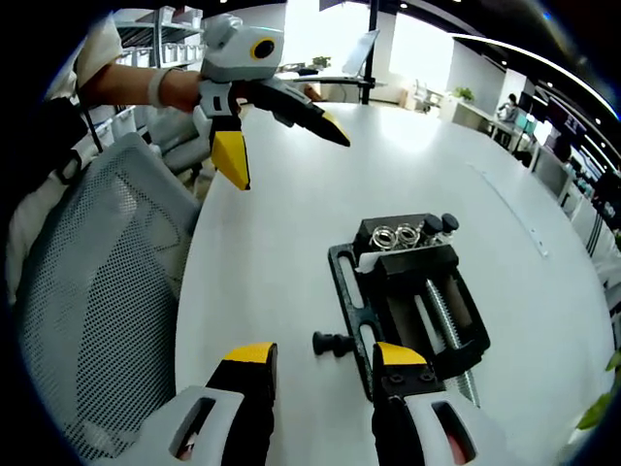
the spot at [284, 295] depth from viewpoint:
184mm.
farther from camera (the spot at [285, 349] vs the spot at [477, 185]):
The spot at [477, 185].
the spot at [423, 109] distance to camera:
3040mm.
which farther the spot at [333, 394] vs the spot at [306, 130]:
The spot at [306, 130].
depth reading for the spot at [271, 306]:
177mm.
distance between the spot at [271, 306] and the spot at [333, 394]:
94mm.
